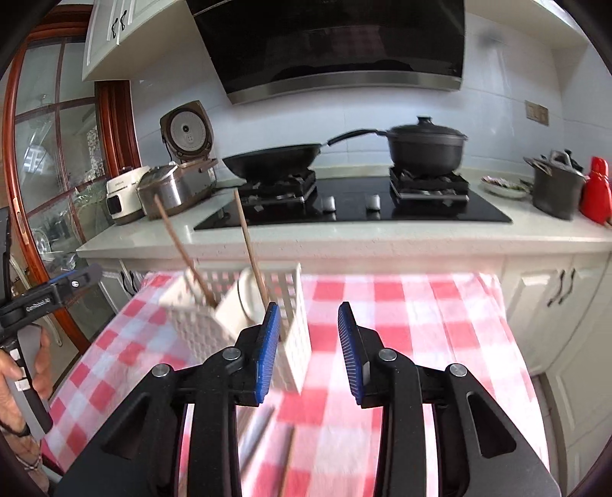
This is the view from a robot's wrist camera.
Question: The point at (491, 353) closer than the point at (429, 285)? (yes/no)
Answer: Yes

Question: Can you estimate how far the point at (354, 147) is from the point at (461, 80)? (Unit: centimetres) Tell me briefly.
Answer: It's about 54.2 cm.

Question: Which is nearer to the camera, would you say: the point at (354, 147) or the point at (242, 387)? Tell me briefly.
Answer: The point at (242, 387) is nearer.

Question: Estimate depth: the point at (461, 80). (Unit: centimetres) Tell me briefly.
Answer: That's 55.0 cm.

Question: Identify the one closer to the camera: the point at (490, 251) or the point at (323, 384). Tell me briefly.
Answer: The nearer one is the point at (323, 384).

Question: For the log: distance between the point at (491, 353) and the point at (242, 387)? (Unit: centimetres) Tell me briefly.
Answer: ~36.2 cm

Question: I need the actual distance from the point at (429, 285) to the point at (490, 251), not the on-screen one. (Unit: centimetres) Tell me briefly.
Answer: 15.0 cm or so.

